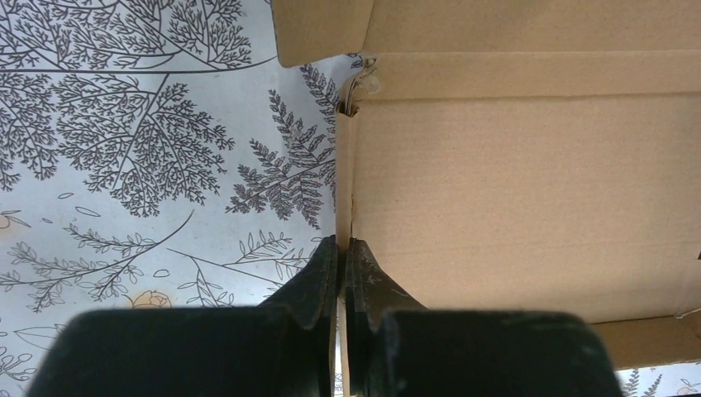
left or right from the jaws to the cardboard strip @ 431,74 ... right
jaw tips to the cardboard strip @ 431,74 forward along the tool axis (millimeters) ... 45
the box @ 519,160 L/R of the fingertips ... right
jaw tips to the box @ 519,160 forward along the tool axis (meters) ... 0.03
